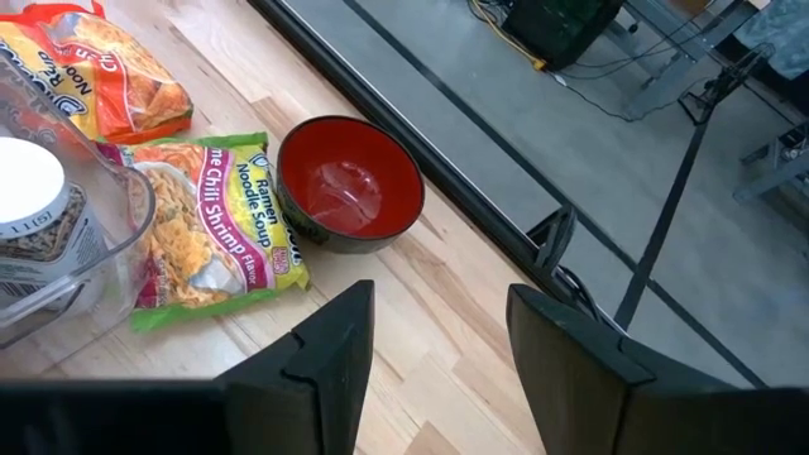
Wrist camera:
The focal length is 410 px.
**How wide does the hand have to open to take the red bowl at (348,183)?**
roughly 11.4cm

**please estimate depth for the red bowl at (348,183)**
roughly 34.0cm

